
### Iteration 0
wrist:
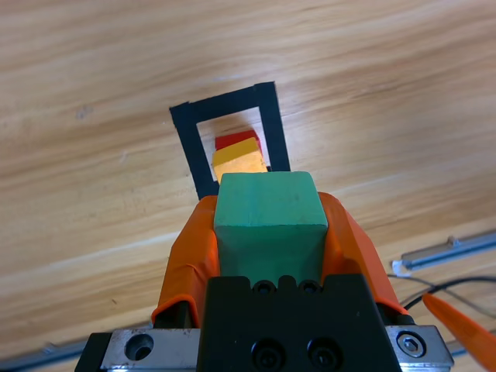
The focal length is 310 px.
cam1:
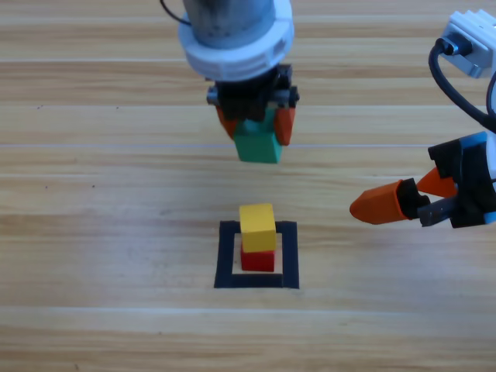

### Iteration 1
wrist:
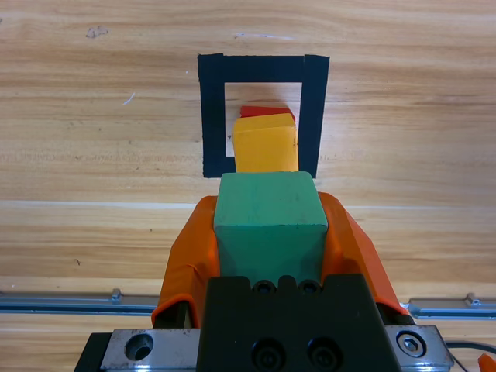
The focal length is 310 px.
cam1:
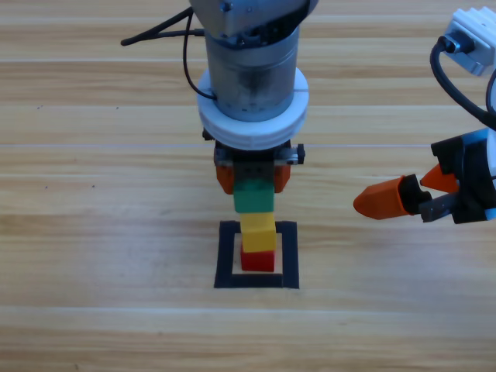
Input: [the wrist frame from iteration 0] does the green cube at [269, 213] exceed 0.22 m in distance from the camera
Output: no
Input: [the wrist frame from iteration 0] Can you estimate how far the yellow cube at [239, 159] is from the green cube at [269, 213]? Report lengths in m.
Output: about 0.124 m
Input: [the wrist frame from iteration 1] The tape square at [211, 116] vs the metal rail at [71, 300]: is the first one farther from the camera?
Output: no
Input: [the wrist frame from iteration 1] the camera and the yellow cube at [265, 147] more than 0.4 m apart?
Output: no
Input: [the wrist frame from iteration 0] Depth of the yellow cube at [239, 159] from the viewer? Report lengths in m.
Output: about 0.230 m
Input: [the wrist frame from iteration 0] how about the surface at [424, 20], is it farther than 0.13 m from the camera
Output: yes
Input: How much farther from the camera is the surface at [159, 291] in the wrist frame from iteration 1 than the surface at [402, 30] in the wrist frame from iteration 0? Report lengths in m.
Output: 0.052 m
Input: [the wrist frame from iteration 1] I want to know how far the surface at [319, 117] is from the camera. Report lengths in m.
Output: about 0.255 m
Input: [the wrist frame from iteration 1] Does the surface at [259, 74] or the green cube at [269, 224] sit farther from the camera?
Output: the surface at [259, 74]
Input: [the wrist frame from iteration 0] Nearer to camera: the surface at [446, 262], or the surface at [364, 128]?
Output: the surface at [364, 128]
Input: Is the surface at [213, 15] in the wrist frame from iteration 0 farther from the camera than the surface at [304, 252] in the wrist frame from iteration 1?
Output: yes
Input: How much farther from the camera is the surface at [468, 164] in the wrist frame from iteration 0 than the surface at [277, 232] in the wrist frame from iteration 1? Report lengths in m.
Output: 0.238 m
